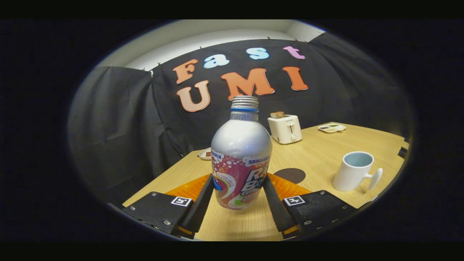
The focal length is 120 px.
Operator: Would it be incorrect to say the white toaster sits farther from the lens than the silver aluminium bottle at (240, 143)?
[A] yes
[B] no
Robot: B
Operator: Would the silver aluminium bottle at (240, 143) need a longer hook than the white toaster to pull it in to the camera?
[A] yes
[B] no
Robot: B
